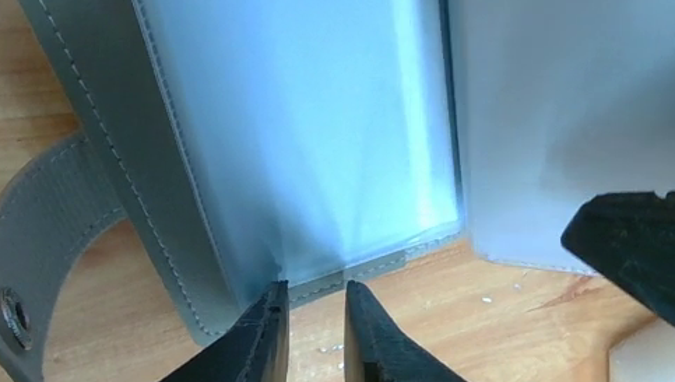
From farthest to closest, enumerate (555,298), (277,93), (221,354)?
(555,298)
(277,93)
(221,354)

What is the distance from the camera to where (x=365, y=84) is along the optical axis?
12.3 centimetres

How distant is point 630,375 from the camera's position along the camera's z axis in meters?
0.22

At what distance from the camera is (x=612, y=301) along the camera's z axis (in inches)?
8.28

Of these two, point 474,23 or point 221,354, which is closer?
point 221,354

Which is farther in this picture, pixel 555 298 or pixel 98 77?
pixel 555 298

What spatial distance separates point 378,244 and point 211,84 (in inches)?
2.33

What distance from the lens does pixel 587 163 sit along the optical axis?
12.4 centimetres

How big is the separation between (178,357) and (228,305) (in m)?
0.03

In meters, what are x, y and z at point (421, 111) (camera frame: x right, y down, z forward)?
(0.018, -0.017, 0.132)

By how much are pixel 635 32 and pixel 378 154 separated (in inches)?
2.12

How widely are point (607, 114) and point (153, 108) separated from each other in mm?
85

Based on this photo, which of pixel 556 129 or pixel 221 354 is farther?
pixel 556 129

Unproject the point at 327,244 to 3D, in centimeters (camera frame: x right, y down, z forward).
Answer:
(-0.2, 1.3, 14.1)

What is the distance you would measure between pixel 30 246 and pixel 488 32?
0.305 ft

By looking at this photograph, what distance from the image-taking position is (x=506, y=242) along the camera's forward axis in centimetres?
14.2

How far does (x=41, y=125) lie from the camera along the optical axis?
11.3cm

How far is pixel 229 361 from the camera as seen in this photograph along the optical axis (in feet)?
0.30

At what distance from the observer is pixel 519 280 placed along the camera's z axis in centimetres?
18.7

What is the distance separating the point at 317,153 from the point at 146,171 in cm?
3.5

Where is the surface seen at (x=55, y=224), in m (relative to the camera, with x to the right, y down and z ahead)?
(-0.053, 0.006, 0.112)

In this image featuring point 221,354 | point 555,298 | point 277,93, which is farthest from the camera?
point 555,298

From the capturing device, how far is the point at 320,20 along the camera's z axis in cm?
11.3
